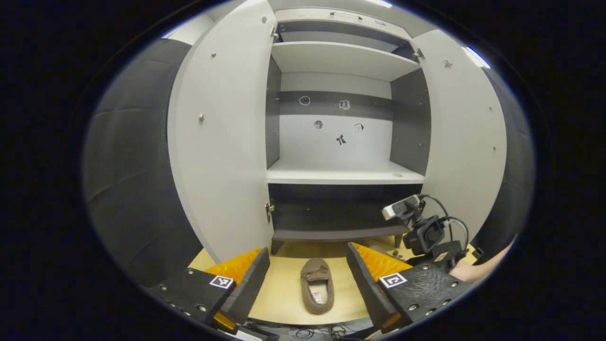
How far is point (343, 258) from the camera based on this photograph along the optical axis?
1.347 feet

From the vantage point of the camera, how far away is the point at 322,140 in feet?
1.921

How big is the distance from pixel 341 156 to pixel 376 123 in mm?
225

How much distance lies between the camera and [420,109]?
0.350 m

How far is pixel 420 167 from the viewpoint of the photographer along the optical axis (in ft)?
1.235

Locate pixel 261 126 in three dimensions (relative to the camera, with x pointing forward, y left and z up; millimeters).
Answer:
(302, 90, 112)

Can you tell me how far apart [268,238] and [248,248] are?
12.8cm

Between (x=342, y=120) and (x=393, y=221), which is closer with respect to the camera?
(x=393, y=221)

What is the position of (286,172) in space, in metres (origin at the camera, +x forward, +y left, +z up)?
(0.408, 0.046, 0.001)

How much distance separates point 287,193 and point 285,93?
0.477 metres

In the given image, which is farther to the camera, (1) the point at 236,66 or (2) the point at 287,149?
(2) the point at 287,149

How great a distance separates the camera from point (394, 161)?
0.544 metres

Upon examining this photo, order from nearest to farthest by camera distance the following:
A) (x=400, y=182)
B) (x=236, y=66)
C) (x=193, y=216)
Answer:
(x=193, y=216)
(x=236, y=66)
(x=400, y=182)

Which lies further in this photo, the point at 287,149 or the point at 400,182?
the point at 287,149

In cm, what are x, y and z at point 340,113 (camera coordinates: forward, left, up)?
(55.2, -15.0, 26.8)

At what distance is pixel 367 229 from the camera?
1.323ft

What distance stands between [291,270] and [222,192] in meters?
0.379

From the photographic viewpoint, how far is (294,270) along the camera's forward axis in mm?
375

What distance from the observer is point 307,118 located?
563 mm

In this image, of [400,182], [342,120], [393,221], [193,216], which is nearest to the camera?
[193,216]

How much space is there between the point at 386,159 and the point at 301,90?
49.2cm

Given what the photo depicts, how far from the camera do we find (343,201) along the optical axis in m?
0.596

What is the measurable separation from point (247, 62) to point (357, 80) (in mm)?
520
